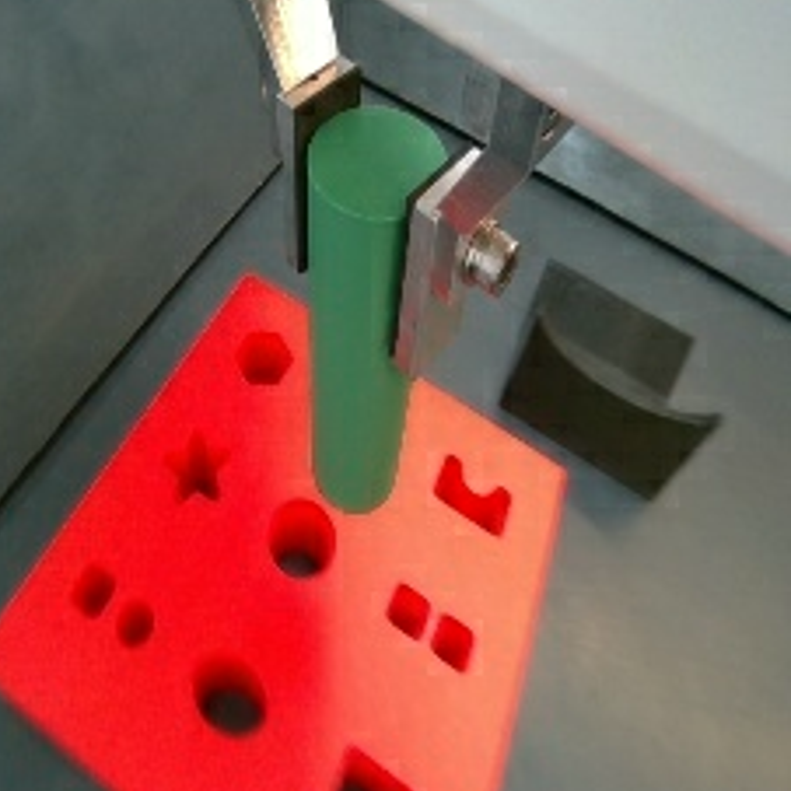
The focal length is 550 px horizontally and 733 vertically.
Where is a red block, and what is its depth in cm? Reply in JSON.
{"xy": [236, 656], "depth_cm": 26.1}
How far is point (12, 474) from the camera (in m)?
0.333
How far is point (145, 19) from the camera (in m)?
0.400
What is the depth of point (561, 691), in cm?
32.1
